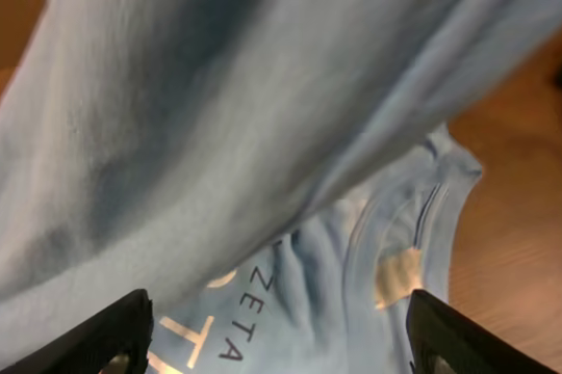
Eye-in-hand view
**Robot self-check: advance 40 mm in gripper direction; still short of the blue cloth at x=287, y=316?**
yep

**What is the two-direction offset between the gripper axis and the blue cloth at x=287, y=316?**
right by 4 mm and down by 91 mm

